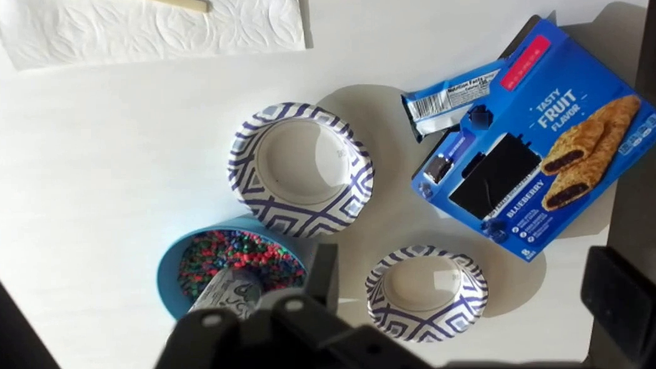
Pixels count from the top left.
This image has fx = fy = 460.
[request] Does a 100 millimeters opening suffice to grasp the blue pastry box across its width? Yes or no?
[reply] no
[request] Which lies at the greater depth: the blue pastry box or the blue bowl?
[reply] the blue bowl
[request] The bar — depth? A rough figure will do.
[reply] 433 millimeters
